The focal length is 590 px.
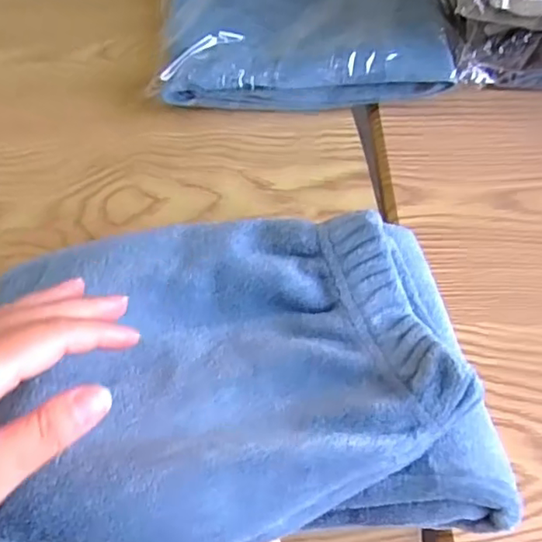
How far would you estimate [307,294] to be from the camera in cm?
33.3

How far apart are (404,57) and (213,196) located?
0.19m

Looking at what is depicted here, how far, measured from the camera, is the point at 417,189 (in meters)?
0.46

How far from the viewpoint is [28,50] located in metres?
0.55

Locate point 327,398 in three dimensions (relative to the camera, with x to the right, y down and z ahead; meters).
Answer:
(0.028, 0.065, 0.301)

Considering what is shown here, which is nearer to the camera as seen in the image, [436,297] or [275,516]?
[275,516]

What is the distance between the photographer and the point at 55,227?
44.3 centimetres

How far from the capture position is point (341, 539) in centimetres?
34.4

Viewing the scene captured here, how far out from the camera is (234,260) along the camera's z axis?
34.3 centimetres

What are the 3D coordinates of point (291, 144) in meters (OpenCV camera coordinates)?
(0.017, -0.108, 0.498)

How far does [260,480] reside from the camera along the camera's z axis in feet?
0.88

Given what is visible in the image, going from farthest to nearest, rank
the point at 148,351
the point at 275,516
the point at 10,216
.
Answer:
1. the point at 10,216
2. the point at 148,351
3. the point at 275,516

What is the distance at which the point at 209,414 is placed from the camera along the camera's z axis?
0.973 ft

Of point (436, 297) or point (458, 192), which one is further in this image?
point (458, 192)

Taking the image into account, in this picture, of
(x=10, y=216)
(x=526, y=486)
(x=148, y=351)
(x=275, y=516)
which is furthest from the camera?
(x=10, y=216)

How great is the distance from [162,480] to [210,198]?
25.0 centimetres

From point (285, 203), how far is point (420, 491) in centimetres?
24.0

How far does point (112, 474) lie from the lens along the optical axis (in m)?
0.26

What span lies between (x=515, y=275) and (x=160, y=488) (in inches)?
11.73

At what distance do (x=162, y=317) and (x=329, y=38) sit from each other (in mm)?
292

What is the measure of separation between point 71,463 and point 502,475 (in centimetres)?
20.7

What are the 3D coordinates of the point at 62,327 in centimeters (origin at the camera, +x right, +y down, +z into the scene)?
(-8.7, 2.3, 23.9)

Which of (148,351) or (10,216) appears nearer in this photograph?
(148,351)
